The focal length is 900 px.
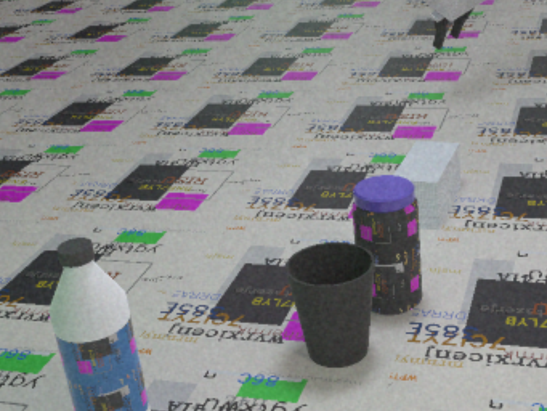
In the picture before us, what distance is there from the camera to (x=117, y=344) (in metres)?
0.802

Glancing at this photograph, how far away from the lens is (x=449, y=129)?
144.5 centimetres

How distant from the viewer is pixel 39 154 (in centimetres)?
154.2

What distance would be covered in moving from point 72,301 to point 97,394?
0.092 metres

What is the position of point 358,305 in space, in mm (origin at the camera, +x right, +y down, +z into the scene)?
(82, 97, 868)

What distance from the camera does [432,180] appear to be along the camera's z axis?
111.7 cm

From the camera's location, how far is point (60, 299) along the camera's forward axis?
789 millimetres

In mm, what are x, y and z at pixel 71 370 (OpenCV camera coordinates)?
(-178, 145, 808)

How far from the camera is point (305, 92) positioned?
5.546 ft

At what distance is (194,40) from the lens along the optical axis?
83.21 inches

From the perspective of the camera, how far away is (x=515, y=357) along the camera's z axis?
0.882 meters

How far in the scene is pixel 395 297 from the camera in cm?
95.9

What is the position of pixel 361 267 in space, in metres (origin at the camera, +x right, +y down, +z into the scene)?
(0.089, 0.063, 0.912)
